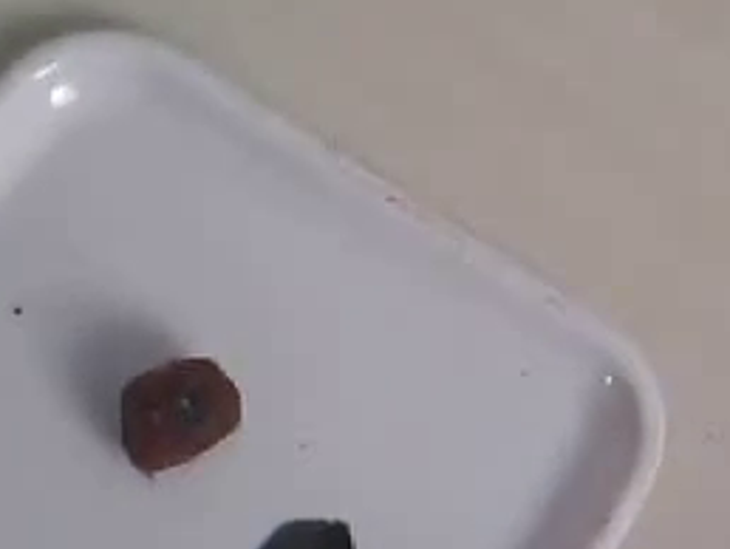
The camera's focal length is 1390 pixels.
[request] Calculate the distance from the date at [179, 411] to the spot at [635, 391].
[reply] Straight line: 11.2cm.
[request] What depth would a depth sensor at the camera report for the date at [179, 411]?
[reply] The camera is 33.3cm from the date at [179, 411].
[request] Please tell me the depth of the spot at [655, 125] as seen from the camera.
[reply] I'd estimate 38.0cm.
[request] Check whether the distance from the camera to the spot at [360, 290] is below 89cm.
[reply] Yes
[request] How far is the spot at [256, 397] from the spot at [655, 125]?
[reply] ~13.1cm
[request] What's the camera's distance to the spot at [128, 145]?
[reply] I'd say 37.5cm.
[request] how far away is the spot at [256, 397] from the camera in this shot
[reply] Its depth is about 35.5cm.
